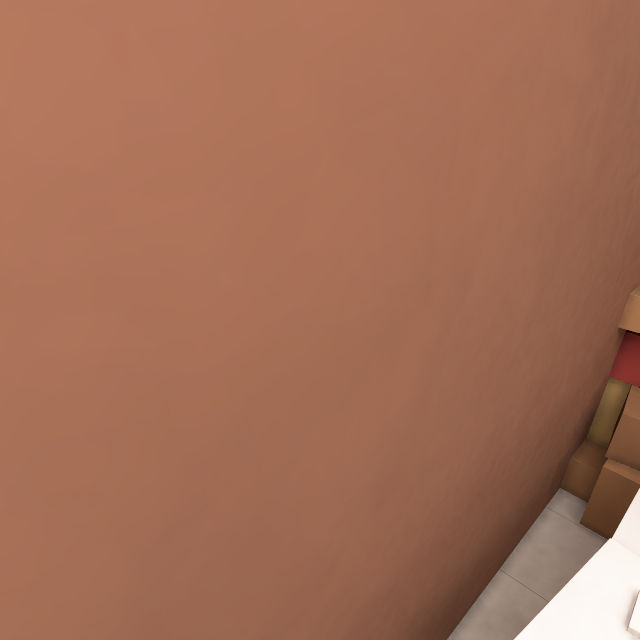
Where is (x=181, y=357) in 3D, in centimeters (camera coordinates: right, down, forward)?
(-12.1, 3.3, 49.7)

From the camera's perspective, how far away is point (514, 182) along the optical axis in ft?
2.965

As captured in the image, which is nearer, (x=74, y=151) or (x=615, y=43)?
(x=74, y=151)

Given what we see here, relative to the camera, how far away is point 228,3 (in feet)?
1.324

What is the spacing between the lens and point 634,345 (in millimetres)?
2320

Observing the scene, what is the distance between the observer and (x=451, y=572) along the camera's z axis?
62.27 inches

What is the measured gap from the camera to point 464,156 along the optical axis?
0.748m

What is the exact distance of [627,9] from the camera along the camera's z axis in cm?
99.5

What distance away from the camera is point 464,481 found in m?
1.335

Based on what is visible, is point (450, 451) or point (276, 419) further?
point (450, 451)

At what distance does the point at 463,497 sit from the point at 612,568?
1.257 ft

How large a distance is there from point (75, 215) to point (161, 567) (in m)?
0.386

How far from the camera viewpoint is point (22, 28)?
31.4 cm

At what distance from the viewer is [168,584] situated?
607mm

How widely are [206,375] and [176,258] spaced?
0.416 ft

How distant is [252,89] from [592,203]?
1065 mm

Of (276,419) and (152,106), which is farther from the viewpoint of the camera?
(276,419)

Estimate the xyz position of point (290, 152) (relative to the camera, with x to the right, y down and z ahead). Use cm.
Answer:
(-2.6, -14.8, 50.5)

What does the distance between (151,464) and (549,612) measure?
1.092 m

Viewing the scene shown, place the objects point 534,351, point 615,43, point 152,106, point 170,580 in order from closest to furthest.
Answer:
point 152,106 < point 170,580 < point 615,43 < point 534,351

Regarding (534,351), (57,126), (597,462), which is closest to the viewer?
(57,126)

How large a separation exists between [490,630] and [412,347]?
5.101 ft

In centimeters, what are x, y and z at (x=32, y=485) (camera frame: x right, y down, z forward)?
(-21.7, 12.5, 43.0)
